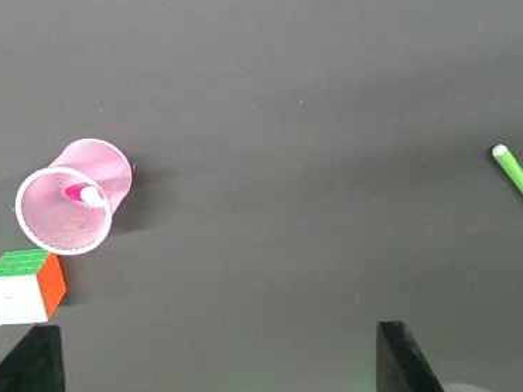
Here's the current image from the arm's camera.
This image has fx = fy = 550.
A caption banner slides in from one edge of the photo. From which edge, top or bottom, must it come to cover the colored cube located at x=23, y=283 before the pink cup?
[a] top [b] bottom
[b]
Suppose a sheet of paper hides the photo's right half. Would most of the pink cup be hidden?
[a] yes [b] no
[b]
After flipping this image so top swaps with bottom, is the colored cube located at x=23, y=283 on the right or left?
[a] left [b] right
[a]
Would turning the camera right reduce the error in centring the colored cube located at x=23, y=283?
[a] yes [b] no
[b]
